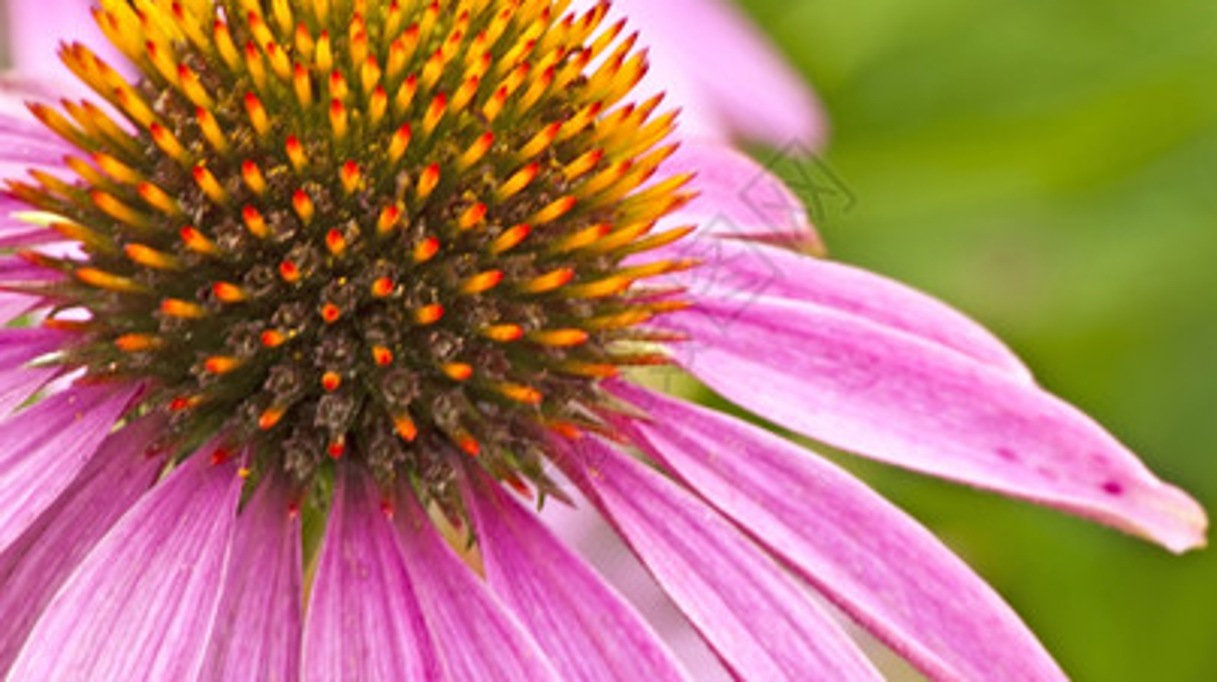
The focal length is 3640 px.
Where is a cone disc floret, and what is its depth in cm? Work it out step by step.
Location: (360, 191)
Edge pixels: (34, 107), (668, 239)
Size in pixels = √((668 - 34)² + (239 - 107)²) = 648 px
Real size ≈ 3.3 cm
Distance = focal length · real size / size in pixels = 3640 · 3.3 / 648 = 18.5 cm
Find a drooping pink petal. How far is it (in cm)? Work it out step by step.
Location: (922, 411)
Edge pixels: (662, 321), (1200, 514)
Size in pixels = √((1200 - 662)² + (514 - 321)²) = 572 px
Real size ≈ 3.0 cm
Distance = focal length · real size / size in pixels = 3640 · 3.0 / 572 = 19.1 cm
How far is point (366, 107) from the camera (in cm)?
18.8
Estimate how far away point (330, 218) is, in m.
0.18
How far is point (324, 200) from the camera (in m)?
0.18
